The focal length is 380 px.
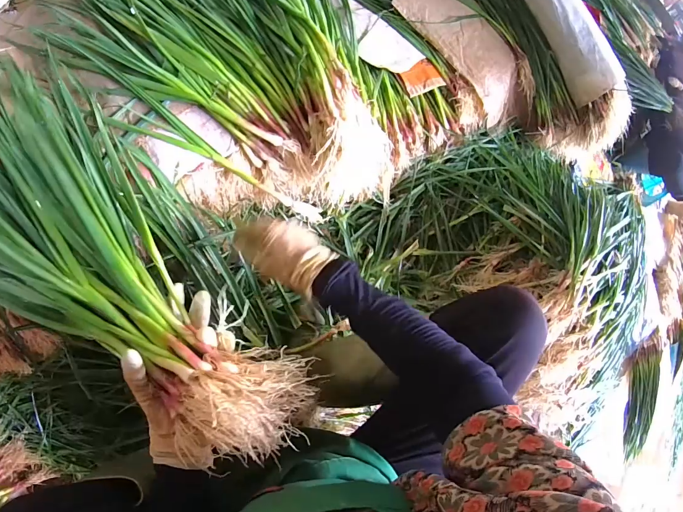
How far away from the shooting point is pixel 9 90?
361 millimetres

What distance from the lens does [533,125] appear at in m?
0.95

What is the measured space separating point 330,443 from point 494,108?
0.85 m

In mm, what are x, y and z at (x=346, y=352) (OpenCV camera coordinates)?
(10, 137, 533)

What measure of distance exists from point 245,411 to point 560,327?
0.55m

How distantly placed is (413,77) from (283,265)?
2.005ft

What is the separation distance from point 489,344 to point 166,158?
485 millimetres

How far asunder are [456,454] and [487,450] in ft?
0.11

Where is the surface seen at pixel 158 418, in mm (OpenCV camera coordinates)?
(-181, 170, 332)

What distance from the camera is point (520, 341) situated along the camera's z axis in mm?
416

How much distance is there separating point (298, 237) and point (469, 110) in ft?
2.11

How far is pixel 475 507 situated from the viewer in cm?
18.5

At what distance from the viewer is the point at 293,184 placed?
0.60 metres

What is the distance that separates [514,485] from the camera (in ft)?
0.67

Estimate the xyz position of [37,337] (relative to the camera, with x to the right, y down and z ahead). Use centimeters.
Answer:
(-41.3, 11.6, 39.2)

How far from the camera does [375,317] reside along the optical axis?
40.3 cm

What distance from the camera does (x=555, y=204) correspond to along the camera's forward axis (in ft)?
2.68

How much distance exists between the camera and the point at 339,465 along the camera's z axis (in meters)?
0.38
